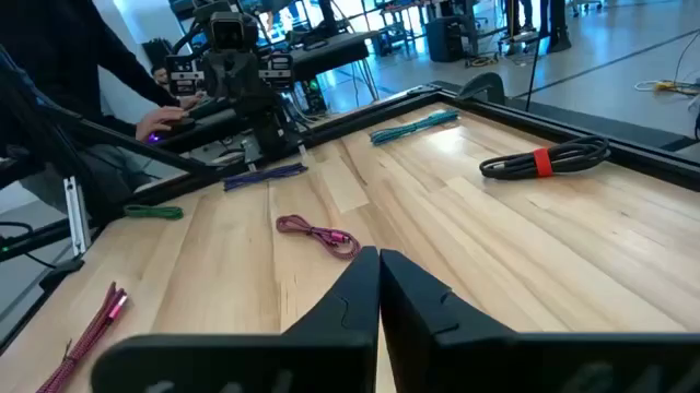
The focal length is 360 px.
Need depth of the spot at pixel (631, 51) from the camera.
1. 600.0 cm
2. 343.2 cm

2. 343.2 cm

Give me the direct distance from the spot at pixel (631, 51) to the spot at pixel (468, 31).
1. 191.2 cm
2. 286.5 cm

1. 191.2 cm

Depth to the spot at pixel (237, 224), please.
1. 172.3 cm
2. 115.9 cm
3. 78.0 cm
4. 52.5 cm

4. 52.5 cm

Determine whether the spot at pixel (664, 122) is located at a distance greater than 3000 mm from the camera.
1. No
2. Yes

1. No

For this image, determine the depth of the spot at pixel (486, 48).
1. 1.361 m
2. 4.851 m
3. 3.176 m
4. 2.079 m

2. 4.851 m

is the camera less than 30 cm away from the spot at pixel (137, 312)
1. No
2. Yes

1. No

